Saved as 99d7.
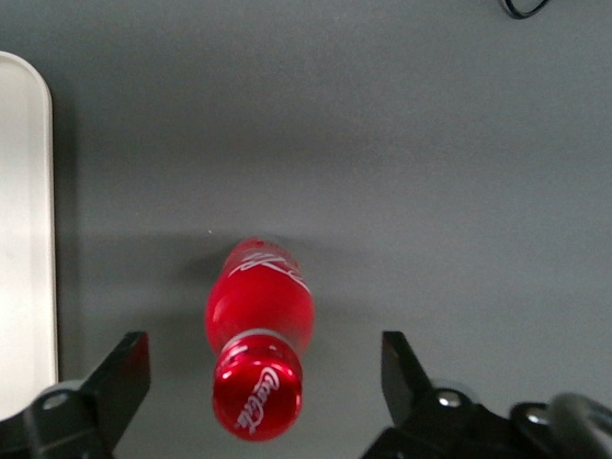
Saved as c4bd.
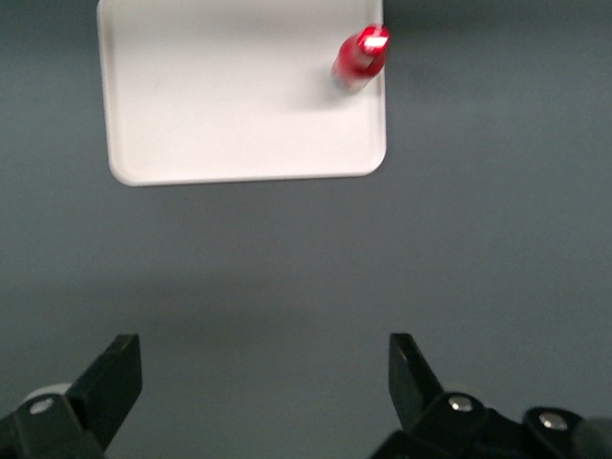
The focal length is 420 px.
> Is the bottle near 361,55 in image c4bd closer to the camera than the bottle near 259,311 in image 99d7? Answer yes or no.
no
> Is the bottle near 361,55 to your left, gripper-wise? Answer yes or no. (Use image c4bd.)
no
